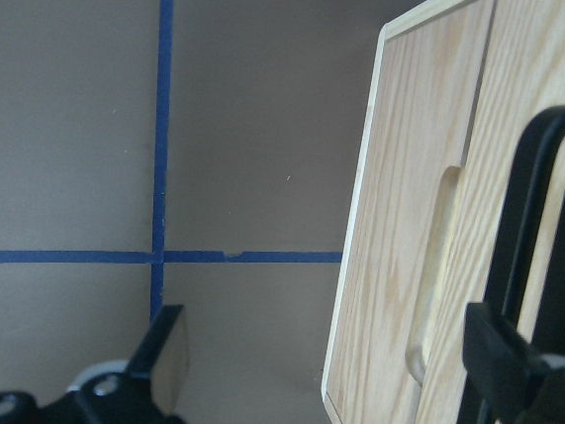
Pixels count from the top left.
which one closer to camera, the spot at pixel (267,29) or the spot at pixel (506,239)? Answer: The spot at pixel (506,239) is nearer the lens.
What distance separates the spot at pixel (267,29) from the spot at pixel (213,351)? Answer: Estimated: 10.8 in.
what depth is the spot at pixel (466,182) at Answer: 9.3 in.
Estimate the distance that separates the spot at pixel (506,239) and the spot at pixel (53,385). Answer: ~14.9 in
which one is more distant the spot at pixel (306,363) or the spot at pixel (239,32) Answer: The spot at pixel (306,363), I'd say.
